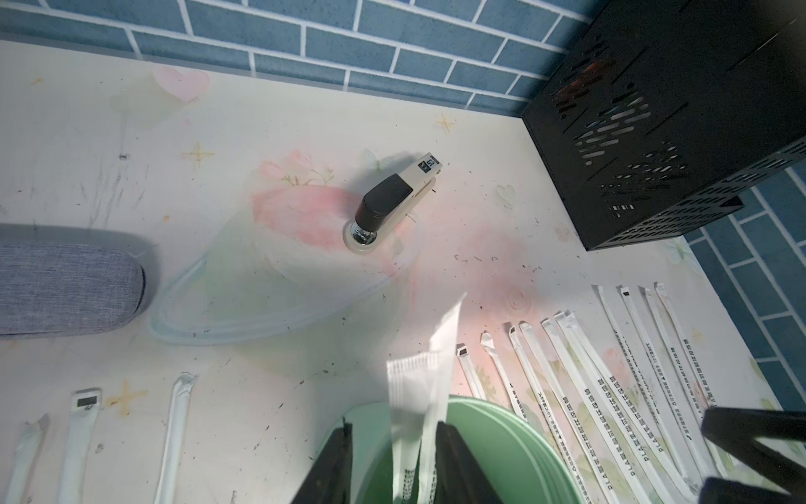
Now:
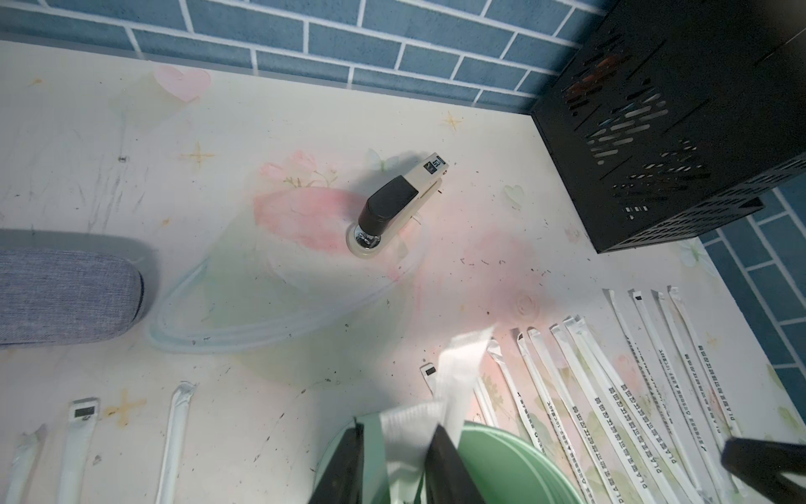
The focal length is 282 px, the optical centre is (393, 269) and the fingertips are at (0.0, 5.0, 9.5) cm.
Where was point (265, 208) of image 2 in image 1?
[263, 205]
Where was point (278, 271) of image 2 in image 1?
[276, 266]
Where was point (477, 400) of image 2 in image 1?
[470, 391]
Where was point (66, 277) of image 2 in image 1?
[70, 269]
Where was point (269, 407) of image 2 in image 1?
[269, 397]
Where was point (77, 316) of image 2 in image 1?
[81, 307]
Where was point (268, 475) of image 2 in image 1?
[268, 463]
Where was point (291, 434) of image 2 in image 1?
[290, 424]
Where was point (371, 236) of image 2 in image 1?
[367, 232]
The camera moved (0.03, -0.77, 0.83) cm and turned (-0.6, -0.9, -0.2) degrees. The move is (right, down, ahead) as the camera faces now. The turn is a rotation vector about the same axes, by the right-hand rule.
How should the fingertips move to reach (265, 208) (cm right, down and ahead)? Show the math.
In image 1: (263, 205)
Lens distortion: small
Corrected for the turn = (263, 205) rotated by (0.6, 0.9, 0.2) degrees = (268, 202)
Shift in y = 202 - 208 = -6 px, too small to triangulate
Depth by eye ~ 28.0 cm
Right of the camera ~ -12.7 cm
Down from the camera ~ -5.7 cm
Offset = (right, down, depth) - fingertips = (-12.7, -5.7, 28.0) - (0.0, 5.0, 9.5) = (-12.7, -10.7, 18.5) cm
Between the fingers? no
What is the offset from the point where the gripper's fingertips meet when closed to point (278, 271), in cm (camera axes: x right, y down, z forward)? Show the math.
In image 1: (276, 266)
Lens distortion: small
Corrected for the turn = (276, 266) rotated by (0.6, 0.9, 0.2) degrees = (281, 263)
Shift in y = 263 - 271 = -8 px, too small to triangulate
Depth by eye ~ 26.2 cm
Right of the camera = (x - centre x) * depth / focal length = (278 - 393) * 26.2 / 282 = -10.7 cm
Down from the camera = (y - centre y) * depth / focal length = (271 - 269) * 26.2 / 282 = 0.2 cm
Offset = (right, down, depth) - fingertips = (-10.7, 0.2, 26.2) - (0.0, 5.0, 9.5) = (-10.7, -4.8, 16.7) cm
Between the fingers? no
